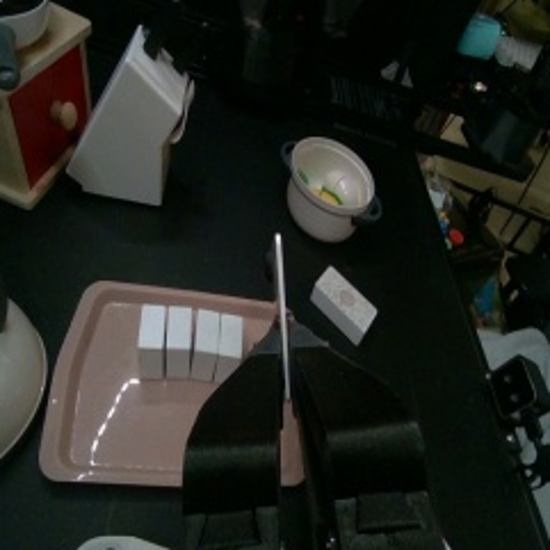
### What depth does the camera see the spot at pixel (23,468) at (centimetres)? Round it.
Approximately 25 cm.

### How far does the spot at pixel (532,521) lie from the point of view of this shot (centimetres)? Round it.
Maybe 34 cm.

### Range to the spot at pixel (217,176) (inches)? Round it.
19 in, roughly.

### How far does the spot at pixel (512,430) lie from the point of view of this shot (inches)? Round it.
It's roughly 15 in from the lens.

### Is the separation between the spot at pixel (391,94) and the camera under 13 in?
nope

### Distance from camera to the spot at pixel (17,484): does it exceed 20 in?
nope

